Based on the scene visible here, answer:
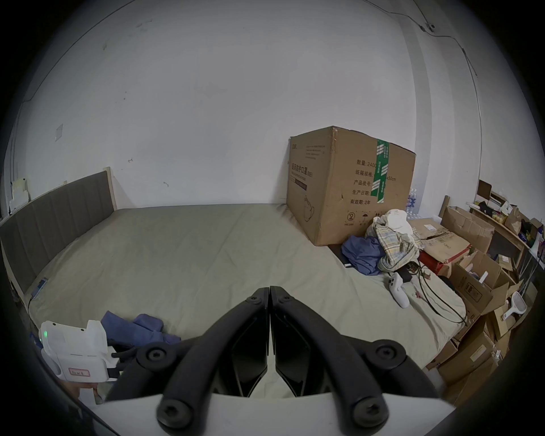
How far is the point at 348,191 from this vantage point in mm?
602

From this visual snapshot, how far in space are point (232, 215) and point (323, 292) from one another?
0.690 m

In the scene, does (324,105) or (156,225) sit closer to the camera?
(156,225)

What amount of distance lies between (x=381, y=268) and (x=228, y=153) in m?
1.099

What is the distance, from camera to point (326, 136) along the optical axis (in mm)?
556

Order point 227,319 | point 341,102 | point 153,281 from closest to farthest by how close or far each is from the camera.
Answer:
point 227,319, point 153,281, point 341,102

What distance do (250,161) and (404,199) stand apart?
1.005 meters

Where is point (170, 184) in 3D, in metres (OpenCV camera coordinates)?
(-0.768, -0.256, 1.045)

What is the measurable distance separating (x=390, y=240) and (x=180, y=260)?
2.612 ft

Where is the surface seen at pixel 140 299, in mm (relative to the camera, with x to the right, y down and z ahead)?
(-391, 238, 332)

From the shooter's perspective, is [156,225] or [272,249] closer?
[272,249]

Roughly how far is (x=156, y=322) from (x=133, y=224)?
0.769 m

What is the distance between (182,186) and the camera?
3.500 ft

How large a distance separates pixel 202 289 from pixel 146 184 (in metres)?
1.088

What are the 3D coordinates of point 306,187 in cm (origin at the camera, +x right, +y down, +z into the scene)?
(17.2, -15.8, 79.8)

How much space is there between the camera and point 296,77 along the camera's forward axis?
0.865 m

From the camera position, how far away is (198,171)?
3.448 feet

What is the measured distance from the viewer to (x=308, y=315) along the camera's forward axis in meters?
0.069

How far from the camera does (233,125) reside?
0.965 meters

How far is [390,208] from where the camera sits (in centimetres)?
67.0

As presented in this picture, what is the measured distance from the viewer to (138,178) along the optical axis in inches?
38.09

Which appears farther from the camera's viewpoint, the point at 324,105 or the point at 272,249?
the point at 324,105

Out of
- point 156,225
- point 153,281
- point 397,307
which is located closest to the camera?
point 397,307
